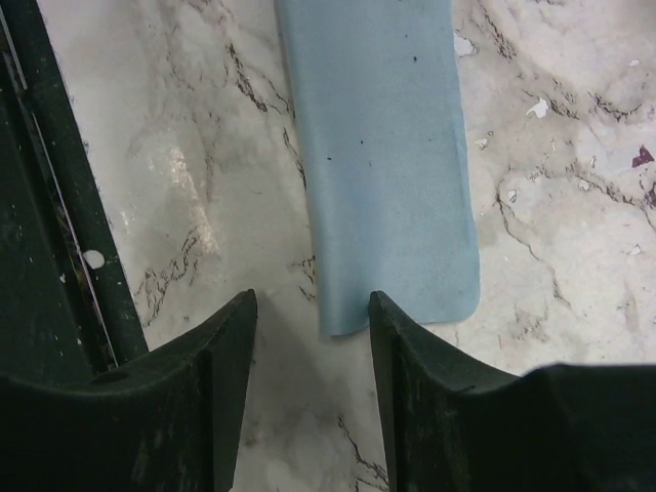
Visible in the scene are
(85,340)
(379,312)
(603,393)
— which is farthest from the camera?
(85,340)

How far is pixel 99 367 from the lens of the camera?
6.06 inches

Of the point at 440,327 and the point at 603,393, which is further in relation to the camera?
the point at 440,327

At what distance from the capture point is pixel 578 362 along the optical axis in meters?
0.156

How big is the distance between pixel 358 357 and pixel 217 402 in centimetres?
7.2

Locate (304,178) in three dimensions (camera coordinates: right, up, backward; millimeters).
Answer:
(-10, 27, -156)

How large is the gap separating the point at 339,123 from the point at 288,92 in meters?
0.024

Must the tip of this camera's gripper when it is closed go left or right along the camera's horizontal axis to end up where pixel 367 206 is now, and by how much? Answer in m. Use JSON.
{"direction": "right", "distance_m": 0.020}

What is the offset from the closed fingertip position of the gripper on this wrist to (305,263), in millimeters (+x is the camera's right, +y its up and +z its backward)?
(-4, 14, -6)

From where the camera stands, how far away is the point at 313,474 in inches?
5.96

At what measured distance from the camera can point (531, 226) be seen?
158 mm

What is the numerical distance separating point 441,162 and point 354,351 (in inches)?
3.18

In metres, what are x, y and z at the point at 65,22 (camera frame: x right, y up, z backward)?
(-0.105, 0.089, -0.156)

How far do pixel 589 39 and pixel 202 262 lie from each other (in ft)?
0.588

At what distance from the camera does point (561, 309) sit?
156mm

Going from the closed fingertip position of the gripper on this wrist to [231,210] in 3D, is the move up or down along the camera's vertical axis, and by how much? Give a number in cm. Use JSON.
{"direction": "up", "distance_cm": 3.4}

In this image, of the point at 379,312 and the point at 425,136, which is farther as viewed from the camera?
the point at 425,136

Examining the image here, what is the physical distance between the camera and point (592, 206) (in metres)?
0.158

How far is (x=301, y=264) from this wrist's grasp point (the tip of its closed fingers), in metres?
0.015

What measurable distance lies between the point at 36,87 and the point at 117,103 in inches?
1.36

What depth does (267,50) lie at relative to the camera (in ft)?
0.518

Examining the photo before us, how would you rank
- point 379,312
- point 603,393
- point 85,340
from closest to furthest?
point 603,393 → point 379,312 → point 85,340

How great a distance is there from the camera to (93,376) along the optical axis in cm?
15.3

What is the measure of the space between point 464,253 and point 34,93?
18.2cm

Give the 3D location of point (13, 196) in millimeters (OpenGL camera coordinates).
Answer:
(-123, 20, -154)

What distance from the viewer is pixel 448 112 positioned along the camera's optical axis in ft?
0.520

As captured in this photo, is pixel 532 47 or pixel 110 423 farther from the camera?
pixel 532 47
